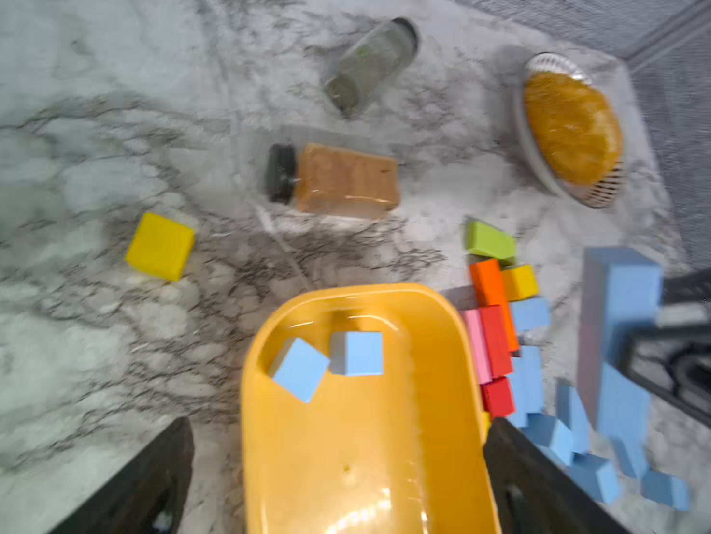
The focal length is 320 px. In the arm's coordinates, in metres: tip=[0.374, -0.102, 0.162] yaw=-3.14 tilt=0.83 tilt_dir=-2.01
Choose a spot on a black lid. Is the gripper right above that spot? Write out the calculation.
Black lid: pixel (280, 164)
Going straight down, the gripper lands at: (242, 381)
Error right in the picture: about 0.009 m
Error up in the picture: about 0.138 m
Picture right, in the arm's axes = (cos(yaw), sin(yaw)) = (cos(-3.14), sin(-3.14)) = (-1.000, -0.002)
Picture up, in the arm's axes = (-sin(yaw), cos(yaw)) = (0.002, -1.000)
Move = error right * picture right + error up * picture up = 0.009 * (-1.000, -0.002) + 0.138 * (0.002, -1.000) = (-0.009, -0.138) m
New position = tip + move = (0.374, -0.102) + (-0.009, -0.138) = (0.365, -0.240) m
Length of the move = sqrt((-0.009)^2 + (-0.138)^2) = 0.138 m
Lined up (within 0.02 m)? 0.138 >= 0.02, so no
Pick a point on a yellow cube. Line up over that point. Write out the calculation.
Yellow cube: pixel (161, 244)
Going straight down, the gripper lands at: (242, 381)
Error right in the picture: about -0.059 m
Error up in the picture: about 0.078 m
Picture right, in the arm's axes = (cos(yaw), sin(yaw)) = (cos(-3.14), sin(-3.14)) = (-1.000, -0.002)
Picture up, in the arm's axes = (-sin(yaw), cos(yaw)) = (0.002, -1.000)
Move = error right * picture right + error up * picture up = -0.059 * (-1.000, -0.002) + 0.078 * (0.002, -1.000) = (0.059, -0.078) m
New position = tip + move = (0.374, -0.102) + (0.059, -0.078) = (0.433, -0.180) m
Length of the move = sqrt(0.059^2 + (-0.078)^2) = 0.098 m
Lined up before moving (within 0.02 m)? 0.098 >= 0.02, so no
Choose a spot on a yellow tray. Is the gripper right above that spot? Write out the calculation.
Yellow tray: pixel (367, 460)
Going straight down, the gripper lands at: (242, 381)
Error right in the picture: about 0.097 m
Error up in the picture: about -0.057 m
Picture right, in the arm's axes = (cos(yaw), sin(yaw)) = (cos(-3.14), sin(-3.14)) = (-1.000, -0.002)
Picture up, in the arm's axes = (-sin(yaw), cos(yaw)) = (0.002, -1.000)
Move = error right * picture right + error up * picture up = 0.097 * (-1.000, -0.002) + (-0.057) * (0.002, -1.000) = (-0.097, 0.057) m
New position = tip + move = (0.374, -0.102) + (-0.097, 0.057) = (0.277, -0.045) m
Length of the move = sqrt((-0.097)^2 + 0.057^2) = 0.113 m
Lined up (within 0.02 m)? 0.113 >= 0.02, so no
